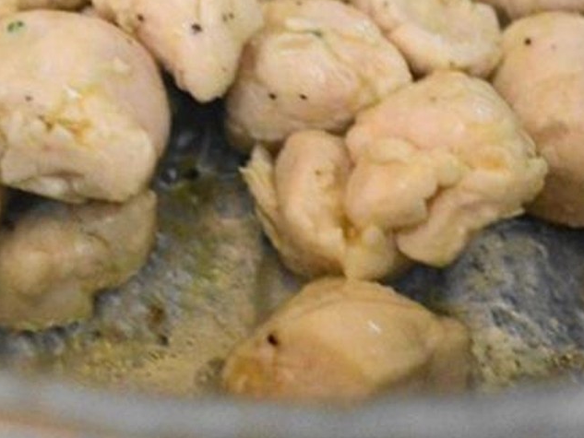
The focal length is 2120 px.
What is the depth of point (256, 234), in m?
0.325
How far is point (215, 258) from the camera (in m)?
0.322
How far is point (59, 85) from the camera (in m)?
0.303
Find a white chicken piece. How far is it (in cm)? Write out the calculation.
Position in the image: (348, 347)
Edges: (229, 354), (468, 338)
Span in pixels = sqrt((468 - 229)^2 + (354 - 338)^2) = 240 px
Physical span ≈ 3.2 cm
Depth = focal length * physical span / span in pixels = 2120 * 3.2 / 240 = 28.3 cm
